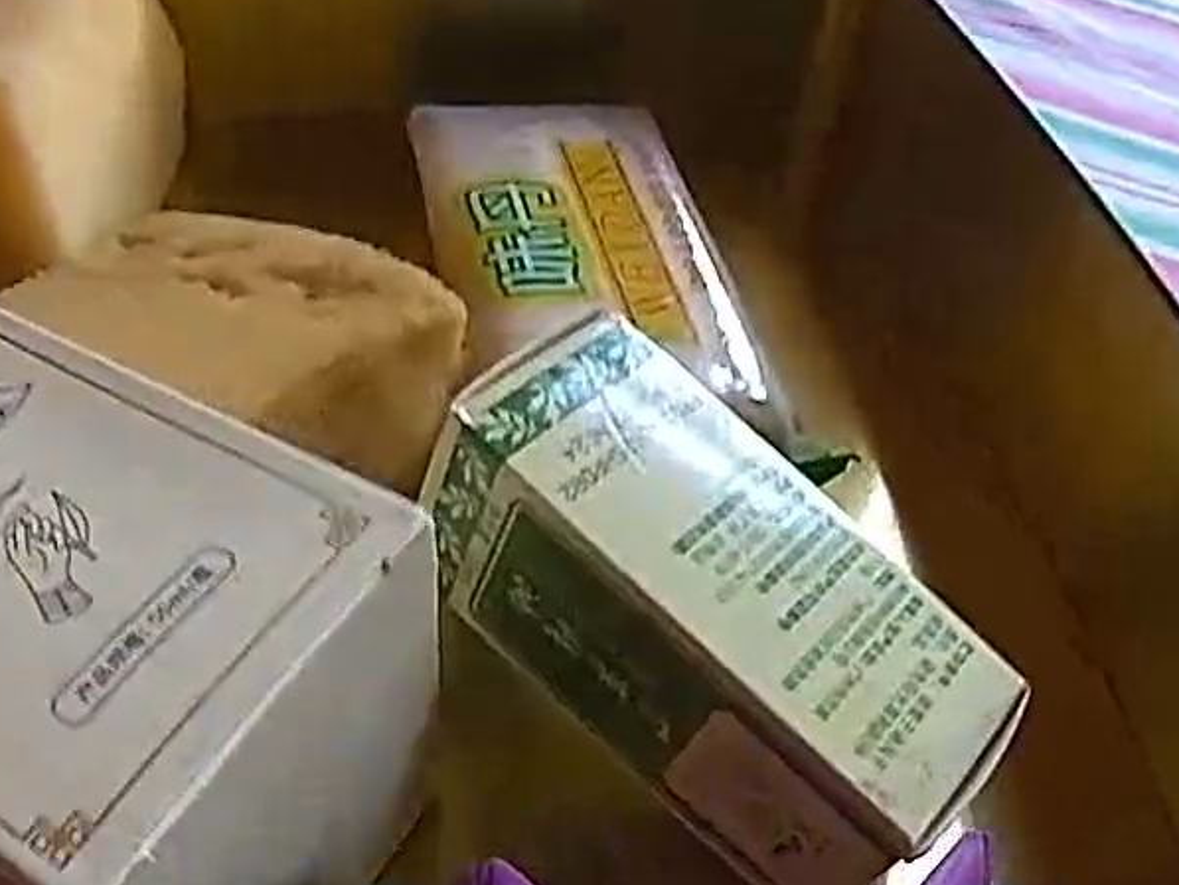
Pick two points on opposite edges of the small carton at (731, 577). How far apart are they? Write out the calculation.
Actual size ≈ 3.8 cm
Opposite edges: (591, 732), (812, 488)
Apparent size = √((812 − 591)² + (732 − 488)²) = 329 px
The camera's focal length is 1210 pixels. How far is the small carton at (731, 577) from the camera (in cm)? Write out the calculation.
Distance from the camera = focal length × actual size / apparent size = 1210 × 3.8 / 329 = 14.0 cm
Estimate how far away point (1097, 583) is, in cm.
19.0
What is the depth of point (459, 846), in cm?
14.8
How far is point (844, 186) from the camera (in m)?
0.255
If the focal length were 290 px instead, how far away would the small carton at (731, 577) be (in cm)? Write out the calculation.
Distance from the camera = focal length × actual size / apparent size = 290 × 3.8 / 329 = 3.3 cm
